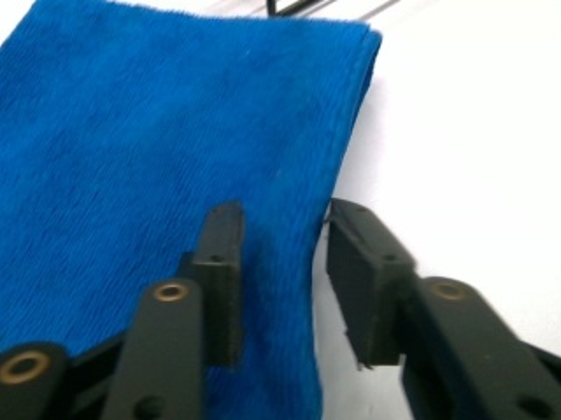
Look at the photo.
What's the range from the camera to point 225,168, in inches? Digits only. 4.9
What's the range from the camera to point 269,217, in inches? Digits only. 4.0
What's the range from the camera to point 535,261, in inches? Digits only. 5.0
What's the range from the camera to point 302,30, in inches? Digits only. 5.5
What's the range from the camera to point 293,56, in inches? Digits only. 5.4
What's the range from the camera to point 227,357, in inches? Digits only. 3.0
